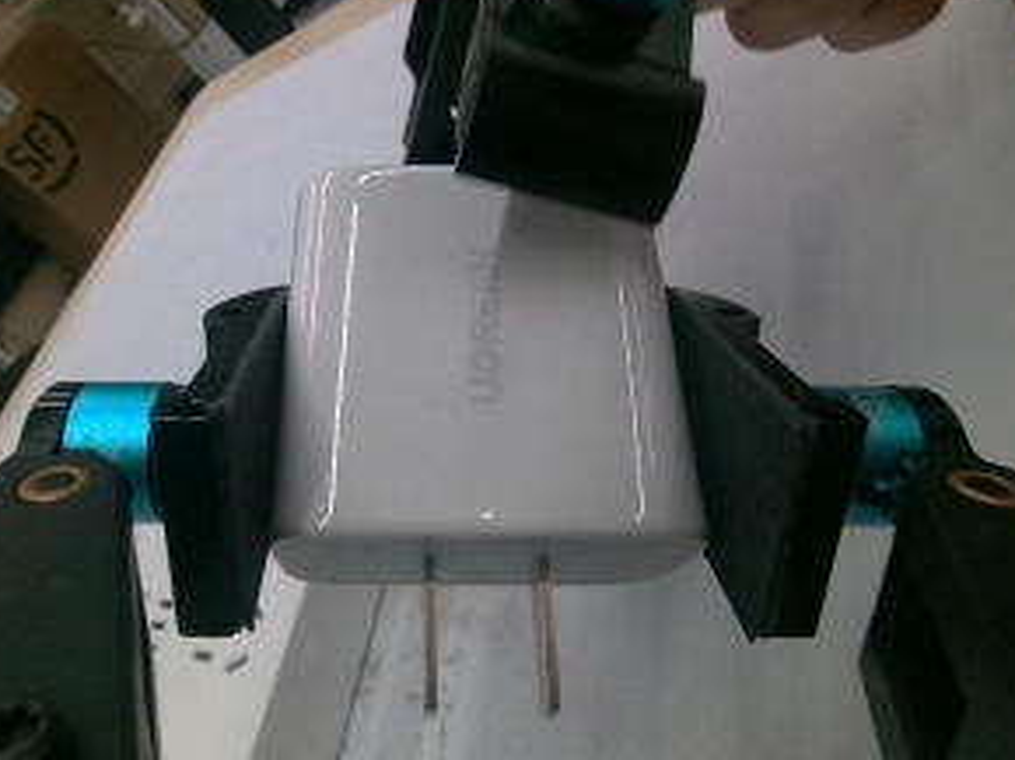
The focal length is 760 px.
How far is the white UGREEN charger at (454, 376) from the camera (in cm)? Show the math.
Real size ~ 4.8 cm
Opposite edges: (285, 376), (677, 376)
Apparent size = 677 - 285 = 392 px
Depth = focal length * real size / apparent size = 760 * 4.8 / 392 = 9.3 cm
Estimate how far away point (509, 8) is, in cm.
10.2
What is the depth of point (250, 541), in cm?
8.1
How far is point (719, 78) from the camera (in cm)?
26.6
